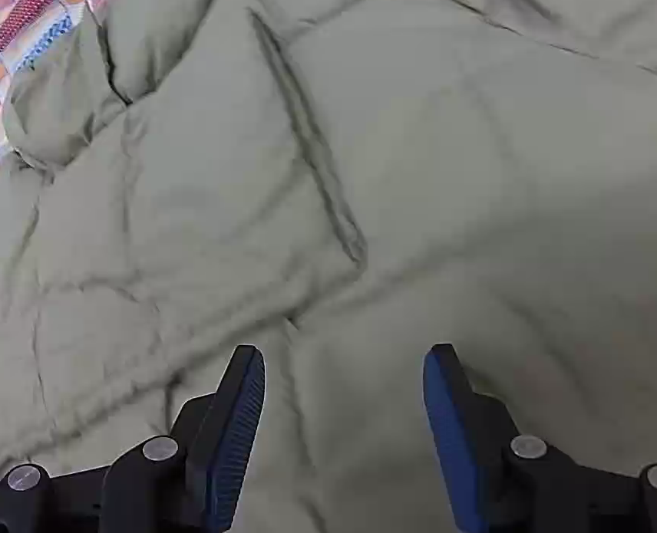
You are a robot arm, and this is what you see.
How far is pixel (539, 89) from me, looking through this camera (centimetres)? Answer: Its depth is about 13.6 centimetres.
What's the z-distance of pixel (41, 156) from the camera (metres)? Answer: 0.275 metres, roughly.
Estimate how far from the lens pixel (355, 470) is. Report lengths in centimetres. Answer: I'd say 14.2 centimetres.
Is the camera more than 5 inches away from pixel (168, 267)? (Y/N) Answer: Y
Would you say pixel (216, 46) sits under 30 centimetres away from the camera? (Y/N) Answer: Y
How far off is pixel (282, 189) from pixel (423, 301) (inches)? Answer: I'd say 2.9 inches.
